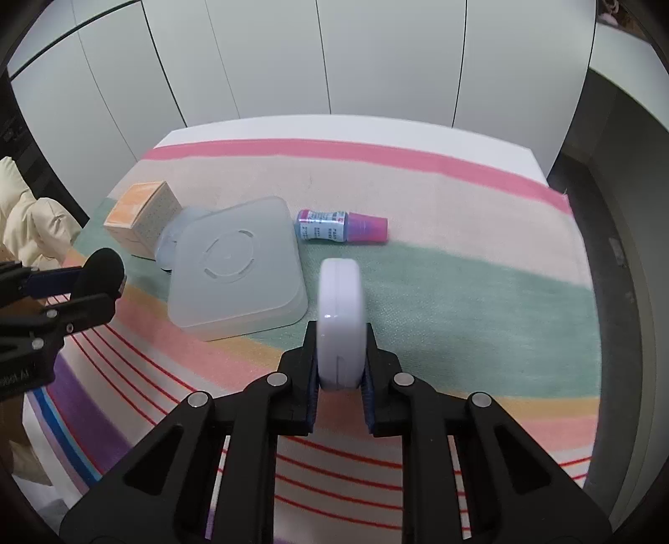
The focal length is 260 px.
Question: When you look at this photo, can you tell me which of the two, the small pink-capped bottle or the white round compact, is positioned farther away from the camera that took it?
Answer: The small pink-capped bottle.

Question: how far is it the small pink-capped bottle near x=341, y=227 to the white round compact near x=339, y=318
I need it in inches.
Answer: 3.3 in.

Question: the white round compact, width
I need it in inches.
Answer: 0.7 in.

Question: What's the physical length of the white round compact, in inches?
Answer: 2.0 in.

